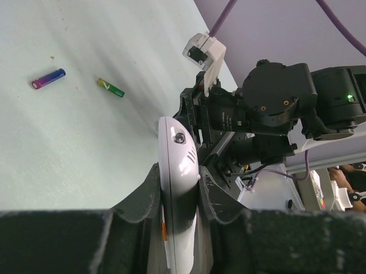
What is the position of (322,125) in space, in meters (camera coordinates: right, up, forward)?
(0.161, 0.016, 0.259)

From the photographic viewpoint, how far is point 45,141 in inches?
10.07

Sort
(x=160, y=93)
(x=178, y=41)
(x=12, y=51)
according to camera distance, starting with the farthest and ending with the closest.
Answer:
(x=178, y=41) > (x=160, y=93) > (x=12, y=51)

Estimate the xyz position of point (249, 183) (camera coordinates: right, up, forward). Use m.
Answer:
(0.171, -0.118, 0.590)

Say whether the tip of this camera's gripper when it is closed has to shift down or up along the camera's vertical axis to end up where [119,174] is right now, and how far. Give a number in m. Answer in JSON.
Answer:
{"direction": "down", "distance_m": 0.033}

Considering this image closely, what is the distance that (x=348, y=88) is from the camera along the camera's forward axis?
255 millimetres

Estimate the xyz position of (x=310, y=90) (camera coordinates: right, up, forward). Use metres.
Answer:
(0.124, 0.047, 0.218)

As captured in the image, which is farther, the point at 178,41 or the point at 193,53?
the point at 178,41

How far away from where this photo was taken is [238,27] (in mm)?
711

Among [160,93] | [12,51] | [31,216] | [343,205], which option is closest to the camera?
[31,216]

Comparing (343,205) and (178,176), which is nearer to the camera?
(178,176)

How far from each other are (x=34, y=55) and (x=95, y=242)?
0.316m

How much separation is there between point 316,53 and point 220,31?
11.97 inches

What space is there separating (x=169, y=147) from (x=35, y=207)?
20.6cm

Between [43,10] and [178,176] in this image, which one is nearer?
[178,176]

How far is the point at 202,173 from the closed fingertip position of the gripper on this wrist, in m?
0.024

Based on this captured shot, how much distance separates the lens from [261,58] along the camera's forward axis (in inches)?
28.49

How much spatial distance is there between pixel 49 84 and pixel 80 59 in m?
0.067

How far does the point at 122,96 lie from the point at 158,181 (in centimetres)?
27.2

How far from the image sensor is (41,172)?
244 millimetres

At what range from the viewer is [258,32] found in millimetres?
692

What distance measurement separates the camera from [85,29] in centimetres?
34.2

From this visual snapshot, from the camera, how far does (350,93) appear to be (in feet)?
0.831

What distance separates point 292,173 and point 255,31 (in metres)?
0.523

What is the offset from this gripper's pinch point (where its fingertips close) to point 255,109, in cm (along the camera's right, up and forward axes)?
(7.5, 4.8, 8.1)

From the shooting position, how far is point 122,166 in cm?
32.4

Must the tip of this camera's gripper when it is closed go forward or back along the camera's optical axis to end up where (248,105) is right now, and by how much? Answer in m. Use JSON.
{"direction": "forward", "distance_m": 0.084}
